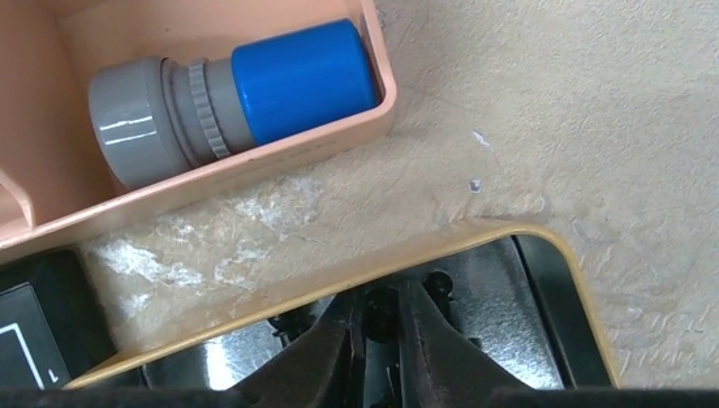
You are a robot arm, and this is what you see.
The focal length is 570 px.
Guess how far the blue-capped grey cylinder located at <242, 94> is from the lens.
Maybe 5 inches.

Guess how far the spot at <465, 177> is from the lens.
Maybe 6 inches.

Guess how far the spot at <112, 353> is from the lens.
Maybe 6 inches.

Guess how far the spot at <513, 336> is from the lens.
Maybe 6 inches.

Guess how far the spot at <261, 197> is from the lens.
Maybe 6 inches.

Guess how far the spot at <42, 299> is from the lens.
Maybe 6 inches.

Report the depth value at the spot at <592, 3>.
It's 6 inches away.

